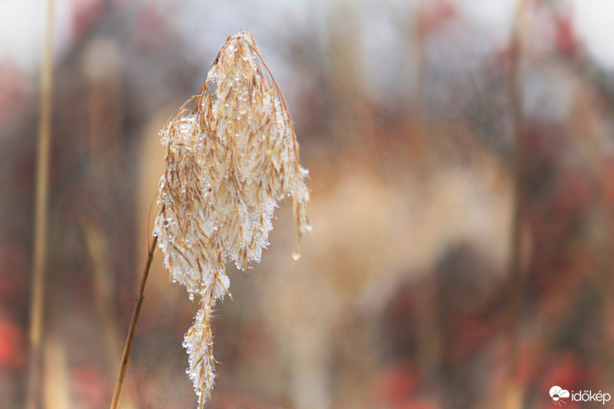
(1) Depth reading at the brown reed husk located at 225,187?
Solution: approximately 0.281 meters
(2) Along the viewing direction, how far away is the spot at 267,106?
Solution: approximately 0.269 meters
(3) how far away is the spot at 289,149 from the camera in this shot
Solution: approximately 0.267 meters
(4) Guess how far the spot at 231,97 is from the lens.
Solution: approximately 0.273 meters
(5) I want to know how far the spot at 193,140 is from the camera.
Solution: approximately 0.287 meters
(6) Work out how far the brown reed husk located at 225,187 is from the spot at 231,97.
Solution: approximately 0.051 meters
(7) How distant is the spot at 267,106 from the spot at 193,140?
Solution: approximately 0.051 meters
